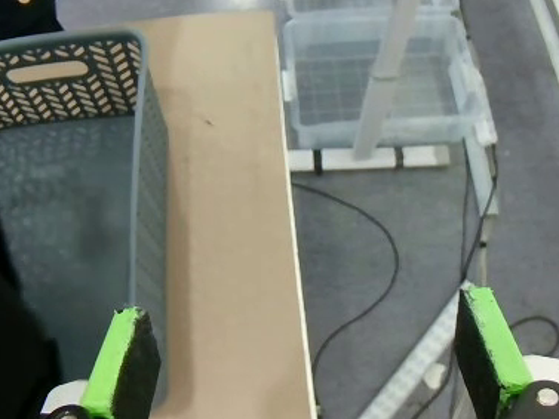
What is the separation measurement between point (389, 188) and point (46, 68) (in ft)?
3.570

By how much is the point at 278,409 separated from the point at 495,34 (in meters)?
1.578

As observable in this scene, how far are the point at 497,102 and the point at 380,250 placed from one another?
607 mm

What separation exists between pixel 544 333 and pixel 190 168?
3.802 feet

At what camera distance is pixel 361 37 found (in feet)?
4.992

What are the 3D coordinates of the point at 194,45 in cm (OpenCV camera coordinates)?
(-9.3, -17.4, 55.5)

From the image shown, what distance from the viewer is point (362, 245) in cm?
138.2

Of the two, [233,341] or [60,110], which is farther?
[60,110]

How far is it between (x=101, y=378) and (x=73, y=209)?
413mm

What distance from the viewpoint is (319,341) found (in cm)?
130.3

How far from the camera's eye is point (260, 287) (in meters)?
0.462

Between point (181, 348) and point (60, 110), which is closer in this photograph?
point (181, 348)

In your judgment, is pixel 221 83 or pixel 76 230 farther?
pixel 221 83

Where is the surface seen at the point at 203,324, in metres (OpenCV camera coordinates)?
(-0.066, 0.099, 0.453)

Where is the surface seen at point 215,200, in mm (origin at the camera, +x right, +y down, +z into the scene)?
(-59, -8, 492)

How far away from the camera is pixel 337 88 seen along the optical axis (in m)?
1.508

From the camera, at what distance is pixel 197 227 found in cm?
48.3

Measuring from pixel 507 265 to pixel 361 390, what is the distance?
51.2cm

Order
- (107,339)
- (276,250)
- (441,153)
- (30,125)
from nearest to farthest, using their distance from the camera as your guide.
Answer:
(107,339) < (276,250) < (30,125) < (441,153)

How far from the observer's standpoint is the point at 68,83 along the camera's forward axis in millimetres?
466

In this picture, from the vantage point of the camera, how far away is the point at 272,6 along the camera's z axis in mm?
1656

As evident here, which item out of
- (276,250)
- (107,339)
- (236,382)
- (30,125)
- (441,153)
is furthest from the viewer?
(441,153)

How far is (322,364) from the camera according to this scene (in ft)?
4.213
